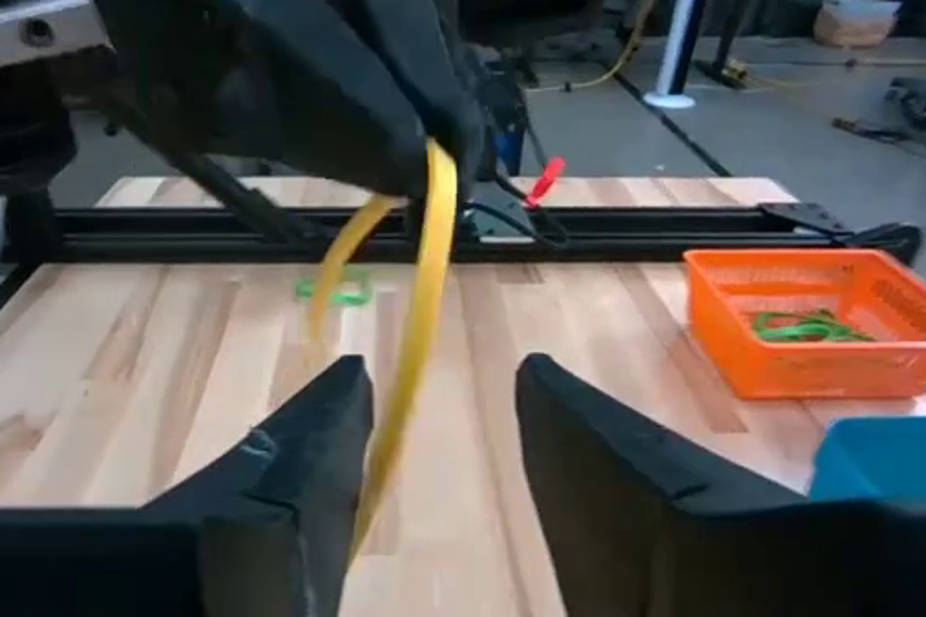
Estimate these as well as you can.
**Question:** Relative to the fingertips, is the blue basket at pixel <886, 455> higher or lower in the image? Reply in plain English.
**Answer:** The blue basket at pixel <886, 455> is lower in the image.

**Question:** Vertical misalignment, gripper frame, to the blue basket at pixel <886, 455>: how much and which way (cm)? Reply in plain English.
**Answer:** The blue basket at pixel <886, 455> is 13.5 centimeters down.

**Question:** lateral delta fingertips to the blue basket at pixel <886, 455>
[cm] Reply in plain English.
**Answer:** Best guess: 24.3 centimeters to the right.

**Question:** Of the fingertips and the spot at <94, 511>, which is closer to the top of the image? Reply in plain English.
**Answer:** The fingertips are closer to the top edge than the spot at <94, 511>.

